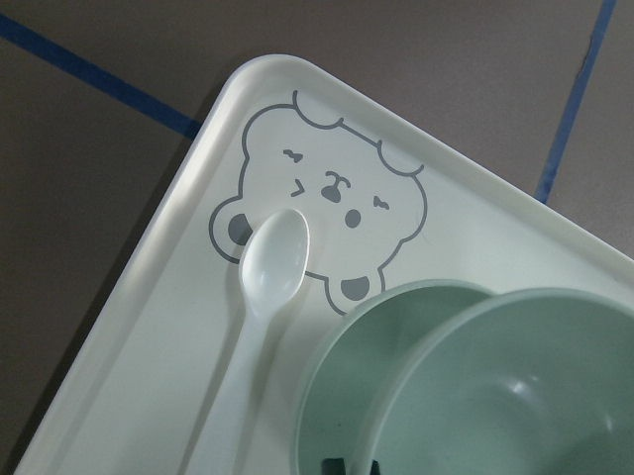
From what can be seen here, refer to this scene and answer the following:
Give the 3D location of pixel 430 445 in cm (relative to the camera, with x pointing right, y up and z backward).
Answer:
(4.6, -8.5, -18.9)

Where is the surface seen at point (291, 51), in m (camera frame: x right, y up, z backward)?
(-0.014, 0.104, -0.253)

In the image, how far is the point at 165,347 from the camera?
22.0cm

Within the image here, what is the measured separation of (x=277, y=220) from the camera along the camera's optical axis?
9.12 inches

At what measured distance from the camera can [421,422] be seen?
0.619ft

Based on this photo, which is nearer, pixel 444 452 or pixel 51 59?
pixel 444 452

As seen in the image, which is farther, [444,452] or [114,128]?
[114,128]

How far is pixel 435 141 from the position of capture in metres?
0.264

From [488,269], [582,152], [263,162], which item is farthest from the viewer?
[582,152]

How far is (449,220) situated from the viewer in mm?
270

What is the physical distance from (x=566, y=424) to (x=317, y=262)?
135 millimetres

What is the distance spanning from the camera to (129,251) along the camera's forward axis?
22.1 cm

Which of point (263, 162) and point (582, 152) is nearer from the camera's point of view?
point (263, 162)

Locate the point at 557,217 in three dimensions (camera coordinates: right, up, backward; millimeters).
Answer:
(148, 14, -285)

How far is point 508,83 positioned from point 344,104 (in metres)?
0.115

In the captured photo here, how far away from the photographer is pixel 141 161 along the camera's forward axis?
226mm

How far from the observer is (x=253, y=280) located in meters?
0.227

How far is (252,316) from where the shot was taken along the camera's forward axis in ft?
0.744

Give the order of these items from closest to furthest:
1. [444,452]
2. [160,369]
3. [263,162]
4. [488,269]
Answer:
[444,452] → [160,369] → [263,162] → [488,269]

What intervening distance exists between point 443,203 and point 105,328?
191mm

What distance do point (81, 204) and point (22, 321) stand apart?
5.9cm

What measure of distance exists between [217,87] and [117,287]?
0.112 meters

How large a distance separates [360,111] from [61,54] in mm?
152
